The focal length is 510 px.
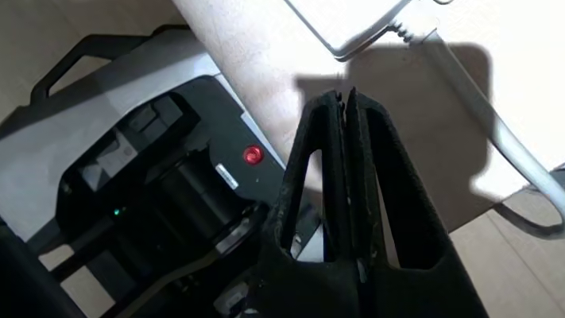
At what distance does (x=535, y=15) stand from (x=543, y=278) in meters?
0.85

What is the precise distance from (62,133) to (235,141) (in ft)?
0.77

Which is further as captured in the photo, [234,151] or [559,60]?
[234,151]

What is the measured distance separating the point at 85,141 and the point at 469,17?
2.062 feet

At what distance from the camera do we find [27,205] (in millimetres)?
743

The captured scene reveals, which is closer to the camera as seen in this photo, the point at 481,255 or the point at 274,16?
the point at 274,16

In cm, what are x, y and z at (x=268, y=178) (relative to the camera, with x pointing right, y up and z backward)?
(-1.9, -2.5, -70.4)

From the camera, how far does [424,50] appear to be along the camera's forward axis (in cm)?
17.7

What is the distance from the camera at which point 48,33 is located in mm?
1023

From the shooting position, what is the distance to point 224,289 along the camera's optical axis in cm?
74.0

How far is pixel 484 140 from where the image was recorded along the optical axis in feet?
0.58

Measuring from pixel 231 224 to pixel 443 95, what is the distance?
0.56m

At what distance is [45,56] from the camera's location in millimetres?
1035

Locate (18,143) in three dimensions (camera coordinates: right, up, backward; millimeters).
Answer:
(-365, 23, -719)

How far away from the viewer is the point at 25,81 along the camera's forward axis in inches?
41.67

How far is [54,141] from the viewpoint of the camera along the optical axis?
70.8cm

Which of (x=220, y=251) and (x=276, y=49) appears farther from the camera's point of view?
(x=220, y=251)

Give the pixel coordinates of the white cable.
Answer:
(501, 140)
